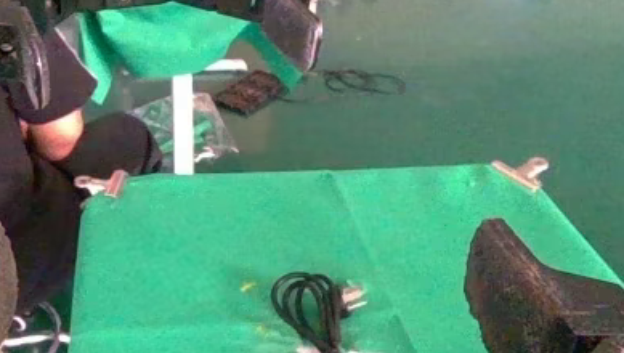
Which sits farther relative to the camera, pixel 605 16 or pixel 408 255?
pixel 605 16

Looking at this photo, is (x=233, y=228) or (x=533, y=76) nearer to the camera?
(x=233, y=228)

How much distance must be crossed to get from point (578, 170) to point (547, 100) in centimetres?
47.6

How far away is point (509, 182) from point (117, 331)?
55.9 cm

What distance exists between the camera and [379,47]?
3.128 m

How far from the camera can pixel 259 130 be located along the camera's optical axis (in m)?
2.509

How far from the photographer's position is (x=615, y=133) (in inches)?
102.82

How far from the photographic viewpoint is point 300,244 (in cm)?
84.2

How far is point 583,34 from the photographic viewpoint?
3324 millimetres

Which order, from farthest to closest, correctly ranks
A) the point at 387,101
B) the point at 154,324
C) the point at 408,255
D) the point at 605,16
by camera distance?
the point at 605,16 > the point at 387,101 > the point at 408,255 > the point at 154,324

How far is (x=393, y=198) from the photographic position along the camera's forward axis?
0.941 m

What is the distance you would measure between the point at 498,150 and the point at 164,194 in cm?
177.5

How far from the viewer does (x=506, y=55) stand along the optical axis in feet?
10.198

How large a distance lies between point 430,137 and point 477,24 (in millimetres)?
1033

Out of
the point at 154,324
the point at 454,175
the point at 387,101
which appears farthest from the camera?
the point at 387,101

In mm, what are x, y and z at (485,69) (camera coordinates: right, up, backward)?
(678, 428, -2987)

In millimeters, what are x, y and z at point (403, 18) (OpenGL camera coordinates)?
(408, 736, -3402)

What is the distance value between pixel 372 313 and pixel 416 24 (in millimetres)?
2741

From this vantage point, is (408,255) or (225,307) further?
(408,255)

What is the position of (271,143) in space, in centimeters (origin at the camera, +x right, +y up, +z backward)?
(-14.7, 11.4, -244.7)

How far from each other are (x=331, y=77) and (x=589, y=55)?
1094 mm

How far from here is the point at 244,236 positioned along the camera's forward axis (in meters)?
0.845

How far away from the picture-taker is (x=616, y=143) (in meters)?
2.558
